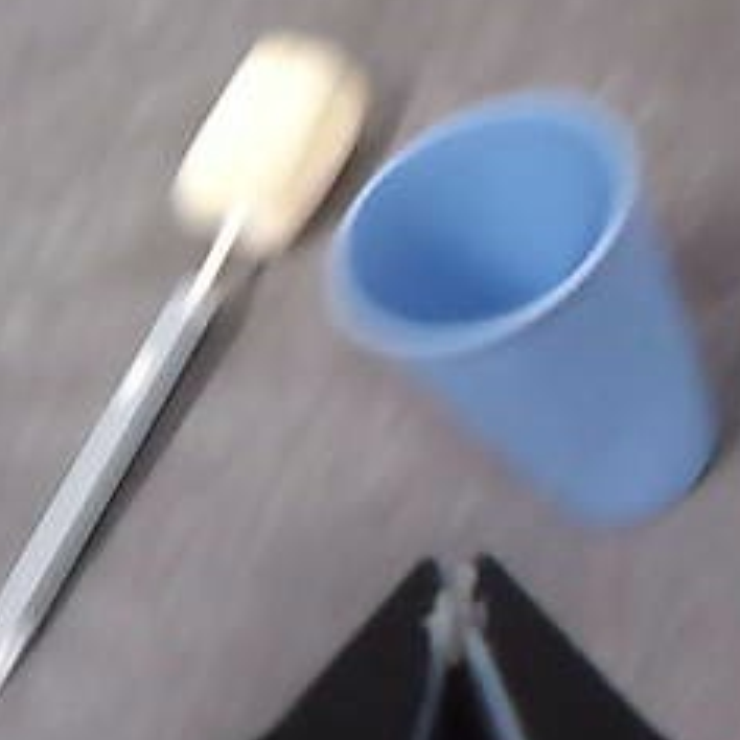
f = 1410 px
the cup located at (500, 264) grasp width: 75 mm
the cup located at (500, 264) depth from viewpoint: 404 mm
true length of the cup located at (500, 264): 114 mm
